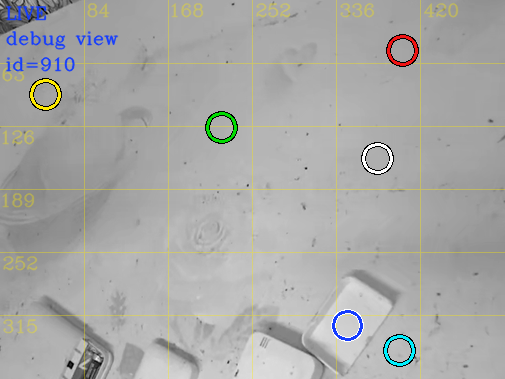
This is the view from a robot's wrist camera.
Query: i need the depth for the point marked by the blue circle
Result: 305 millimeters.
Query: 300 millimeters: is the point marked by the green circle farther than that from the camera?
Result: Yep.
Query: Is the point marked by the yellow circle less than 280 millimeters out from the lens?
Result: Nope.
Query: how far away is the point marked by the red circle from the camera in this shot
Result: 387 millimeters.
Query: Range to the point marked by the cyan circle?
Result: 285 millimeters.
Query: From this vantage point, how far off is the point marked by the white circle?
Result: 355 millimeters.
